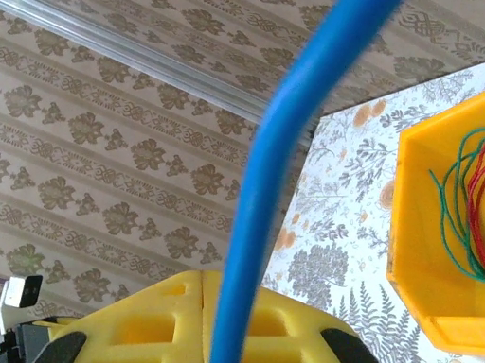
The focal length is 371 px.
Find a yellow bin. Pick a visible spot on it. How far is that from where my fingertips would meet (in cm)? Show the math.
Where the fingertips would meet: pixel (202, 287), depth ≈ 9.3 cm
Yellow bin: pixel (418, 233), depth ≈ 30.7 cm
Forward = object depth - fingertip depth = 30.7 - 9.3 = 21.4 cm
Right of the fingertips ≈ 18.4 cm
Down from the fingertips ≈ 3.6 cm
Total distance = √(forward² + right² + down²) = √(21.4² + 18.4² + 3.6²) = 28.5 cm
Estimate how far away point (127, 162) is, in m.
0.761
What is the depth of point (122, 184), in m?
0.755
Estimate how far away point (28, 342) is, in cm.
43.2
